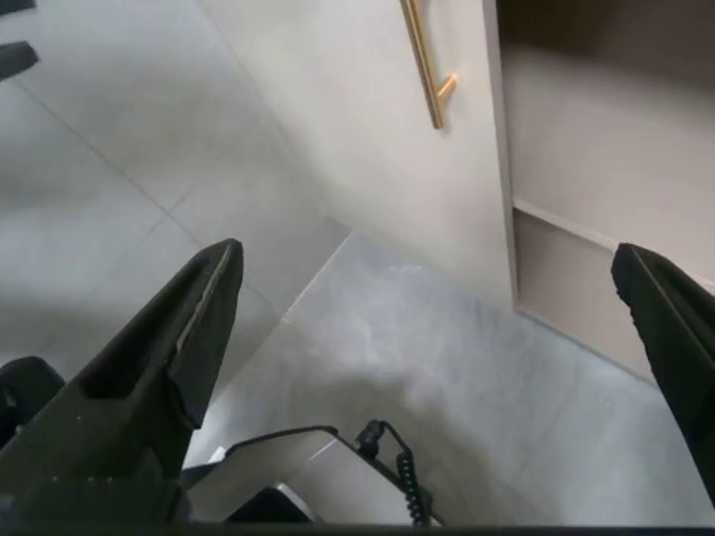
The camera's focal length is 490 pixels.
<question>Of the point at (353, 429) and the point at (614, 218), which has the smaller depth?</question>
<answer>point at (614, 218)</answer>
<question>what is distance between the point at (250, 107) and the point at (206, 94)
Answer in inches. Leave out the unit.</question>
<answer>3.0</answer>
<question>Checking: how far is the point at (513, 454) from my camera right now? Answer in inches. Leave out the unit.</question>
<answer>31.8</answer>
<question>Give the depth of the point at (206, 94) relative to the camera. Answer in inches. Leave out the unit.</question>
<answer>27.9</answer>
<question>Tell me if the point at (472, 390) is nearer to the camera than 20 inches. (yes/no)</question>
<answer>no</answer>
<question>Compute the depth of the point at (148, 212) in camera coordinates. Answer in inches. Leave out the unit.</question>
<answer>29.0</answer>
